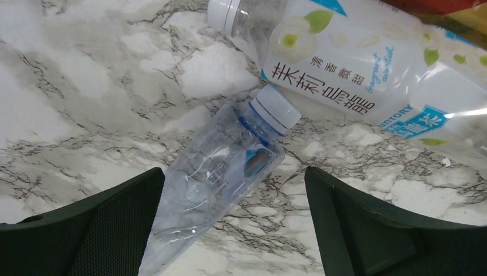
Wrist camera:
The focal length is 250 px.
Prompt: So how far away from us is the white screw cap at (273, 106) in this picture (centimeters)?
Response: 15 cm.

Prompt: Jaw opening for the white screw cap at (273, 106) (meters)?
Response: 0.02 m.

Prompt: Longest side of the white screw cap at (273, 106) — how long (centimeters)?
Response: 3 cm.

